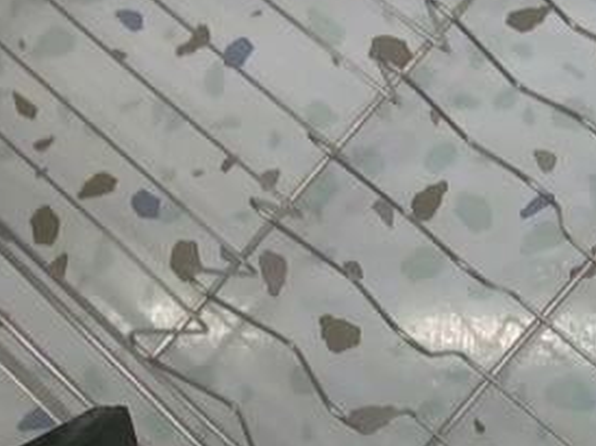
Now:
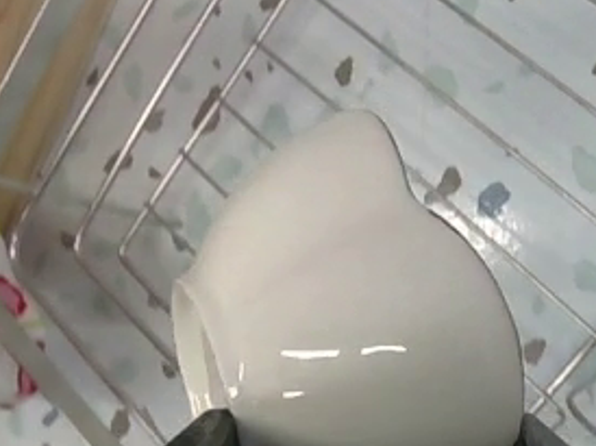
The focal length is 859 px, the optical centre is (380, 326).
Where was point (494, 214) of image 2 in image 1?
[239, 63]
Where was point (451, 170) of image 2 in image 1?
[202, 27]
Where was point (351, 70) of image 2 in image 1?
out of view
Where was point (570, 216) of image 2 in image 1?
[305, 65]
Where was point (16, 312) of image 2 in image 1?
out of view
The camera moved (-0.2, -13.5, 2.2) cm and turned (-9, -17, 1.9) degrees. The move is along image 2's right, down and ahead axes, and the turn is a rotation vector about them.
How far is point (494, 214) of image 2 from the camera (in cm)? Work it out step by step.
Same point in image 1: (239, 63)
Lens distortion: small
Without the rotation = (239, 63) rotated by (9, 17, -1.9) degrees = (484, -91)
Disparity in y = -91 - 214 = -305 px
Pixels from centre = -91 - 326 = -417 px
Depth = (focal length × move down - pixels from centre × move ahead) / disparity = (859 × (-13.5) - (-417) × 2.2) / (-305) = (-11596.5 - (-917.4)) / (-305) = -10679.1 / (-305) = 35.0 cm
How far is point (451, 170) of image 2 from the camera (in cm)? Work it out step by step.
Same point in image 1: (202, 27)
Lens distortion: small
Without the rotation = (202, 27) rotated by (9, 17, -1.9) degrees = (444, -125)
Disparity in y = -125 - 170 = -295 px
Pixels from centre = -125 - 326 = -451 px
Depth = (focal length × move down - pixels from centre × move ahead) / disparity = (859 × (-13.5) - (-451) × 2.2) / (-295) = (-11596.5 - (-992.2)) / (-295) = -10604.3 / (-295) = 35.9 cm
